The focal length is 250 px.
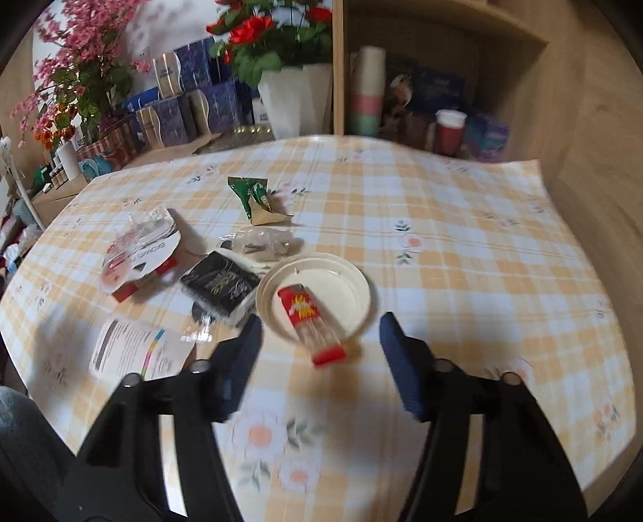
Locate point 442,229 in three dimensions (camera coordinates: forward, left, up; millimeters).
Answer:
(272, -144, 35)

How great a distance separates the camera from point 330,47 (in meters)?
0.336

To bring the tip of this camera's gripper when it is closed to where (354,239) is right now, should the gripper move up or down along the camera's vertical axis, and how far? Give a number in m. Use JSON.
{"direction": "up", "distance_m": 0.056}

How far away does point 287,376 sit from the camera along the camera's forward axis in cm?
16.3

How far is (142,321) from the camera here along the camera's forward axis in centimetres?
18.6

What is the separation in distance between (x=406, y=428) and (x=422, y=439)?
15 mm

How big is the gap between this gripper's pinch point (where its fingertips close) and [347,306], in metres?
0.078

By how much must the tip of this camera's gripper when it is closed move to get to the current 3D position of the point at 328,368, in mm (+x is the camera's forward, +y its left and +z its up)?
(38, -3, -44)

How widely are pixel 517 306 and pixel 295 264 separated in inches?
9.12

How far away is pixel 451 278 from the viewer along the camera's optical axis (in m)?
0.221

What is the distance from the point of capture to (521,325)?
17.7 centimetres

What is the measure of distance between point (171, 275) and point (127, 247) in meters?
0.071

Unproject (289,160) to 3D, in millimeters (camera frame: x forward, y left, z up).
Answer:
(403, 57, 168)

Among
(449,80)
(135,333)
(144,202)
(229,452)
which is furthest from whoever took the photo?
(449,80)

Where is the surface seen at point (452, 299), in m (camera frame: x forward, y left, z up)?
(0.204, -0.120, -0.039)

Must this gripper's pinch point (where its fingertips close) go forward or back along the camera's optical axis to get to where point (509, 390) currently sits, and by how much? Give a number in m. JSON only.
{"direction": "back", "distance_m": 0.075}

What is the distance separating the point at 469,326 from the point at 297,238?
19.3cm

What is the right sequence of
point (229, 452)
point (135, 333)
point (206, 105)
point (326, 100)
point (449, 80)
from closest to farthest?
point (229, 452), point (135, 333), point (326, 100), point (449, 80), point (206, 105)

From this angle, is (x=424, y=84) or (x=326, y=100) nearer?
(x=326, y=100)

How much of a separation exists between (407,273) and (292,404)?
0.155 meters

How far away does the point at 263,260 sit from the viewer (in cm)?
22.6

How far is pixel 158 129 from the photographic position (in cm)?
59.8

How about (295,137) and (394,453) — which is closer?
(394,453)

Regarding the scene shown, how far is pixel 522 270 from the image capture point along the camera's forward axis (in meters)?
0.224

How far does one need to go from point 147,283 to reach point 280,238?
0.159 m

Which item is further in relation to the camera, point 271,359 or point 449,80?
point 449,80

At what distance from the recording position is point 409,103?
538 millimetres
